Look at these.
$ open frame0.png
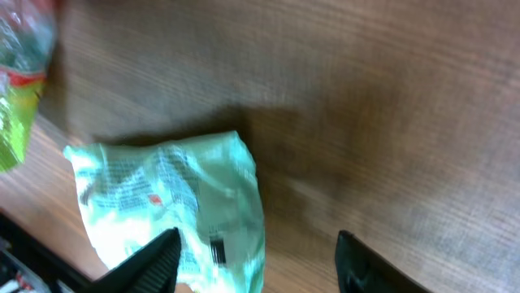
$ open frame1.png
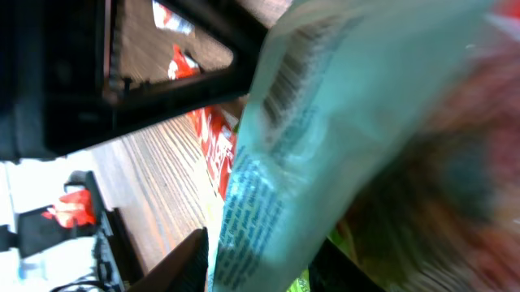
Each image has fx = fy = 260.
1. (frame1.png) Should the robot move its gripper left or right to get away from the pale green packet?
left
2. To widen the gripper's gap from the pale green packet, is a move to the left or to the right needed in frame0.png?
right
